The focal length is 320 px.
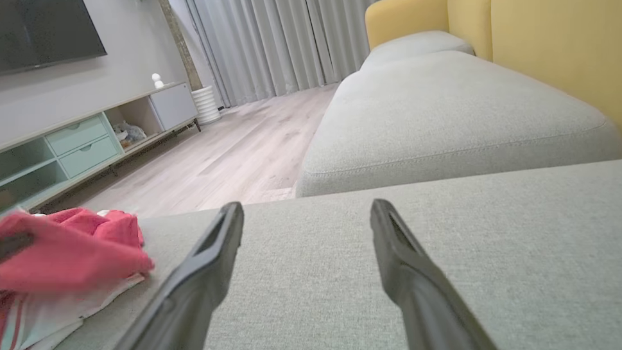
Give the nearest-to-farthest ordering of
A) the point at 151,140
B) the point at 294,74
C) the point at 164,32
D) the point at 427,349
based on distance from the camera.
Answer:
the point at 427,349
the point at 151,140
the point at 164,32
the point at 294,74

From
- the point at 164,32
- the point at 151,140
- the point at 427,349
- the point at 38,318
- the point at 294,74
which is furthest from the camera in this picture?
the point at 294,74

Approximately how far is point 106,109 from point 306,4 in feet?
7.38

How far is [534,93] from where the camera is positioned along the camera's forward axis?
61.6 centimetres

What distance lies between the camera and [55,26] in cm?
209.2

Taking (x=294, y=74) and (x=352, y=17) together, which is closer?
(x=352, y=17)

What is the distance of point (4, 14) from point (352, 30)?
281.4cm

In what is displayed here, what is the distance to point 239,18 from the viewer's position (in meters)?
3.56

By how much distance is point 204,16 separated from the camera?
142.84 inches

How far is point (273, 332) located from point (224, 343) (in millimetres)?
37

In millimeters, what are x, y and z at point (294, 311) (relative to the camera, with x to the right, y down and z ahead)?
(-12, 102, 231)

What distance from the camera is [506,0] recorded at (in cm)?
109.4

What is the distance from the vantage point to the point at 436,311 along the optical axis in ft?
0.22

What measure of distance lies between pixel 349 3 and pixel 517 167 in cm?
325.5

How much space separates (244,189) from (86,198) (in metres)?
1.32

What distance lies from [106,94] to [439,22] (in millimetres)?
2640

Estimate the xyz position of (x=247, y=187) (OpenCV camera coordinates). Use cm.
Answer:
(-30.5, 6.2, 150.6)

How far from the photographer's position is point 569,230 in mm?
240

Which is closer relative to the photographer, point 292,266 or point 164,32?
point 292,266

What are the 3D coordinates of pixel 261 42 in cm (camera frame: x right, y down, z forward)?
(-56.4, -151.0, 362.0)

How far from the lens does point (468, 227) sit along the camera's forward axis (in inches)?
10.71

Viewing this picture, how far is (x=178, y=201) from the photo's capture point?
1.56 meters

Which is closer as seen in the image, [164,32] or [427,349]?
[427,349]
